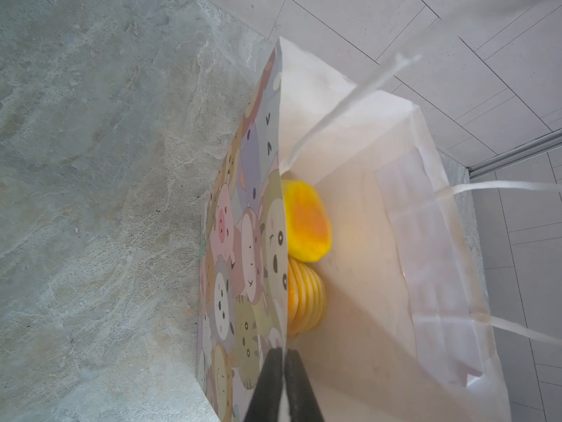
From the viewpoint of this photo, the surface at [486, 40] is 52 centimetres away.
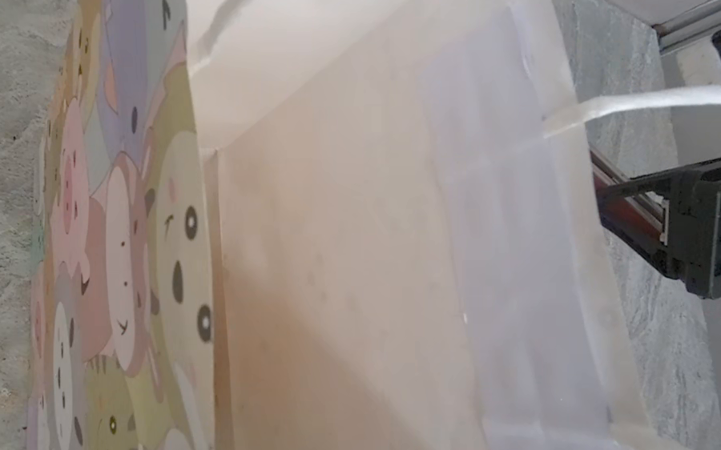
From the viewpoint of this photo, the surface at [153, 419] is 11 centimetres away.
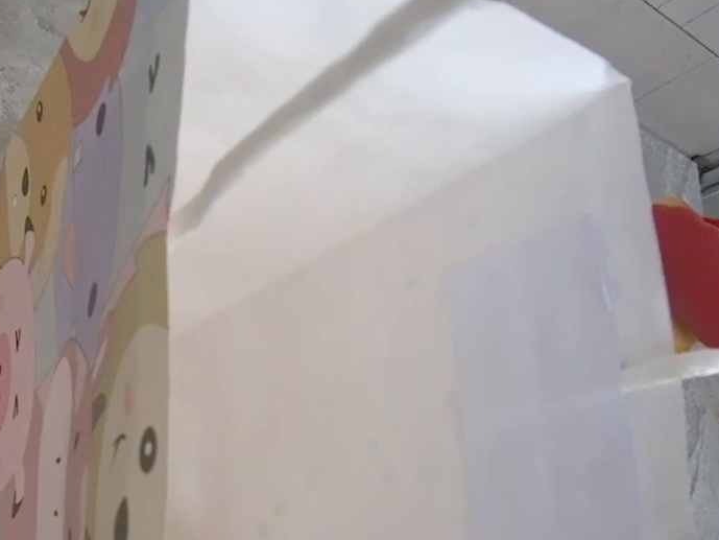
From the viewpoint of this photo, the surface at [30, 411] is 10 centimetres away.
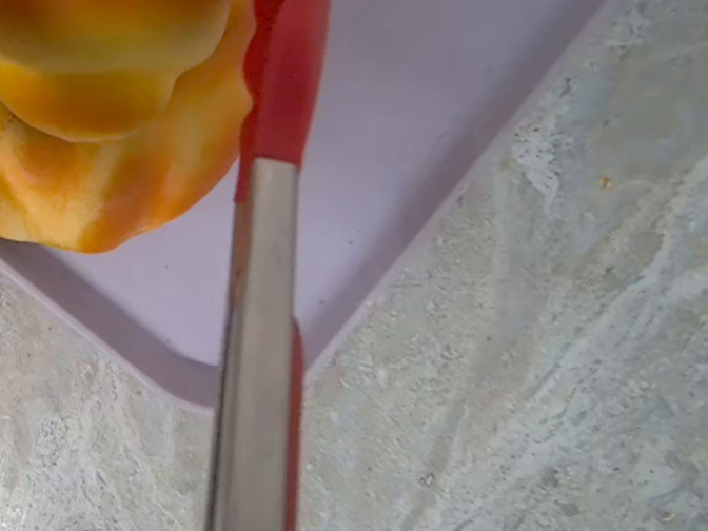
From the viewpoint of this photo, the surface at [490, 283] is 26 centimetres away.
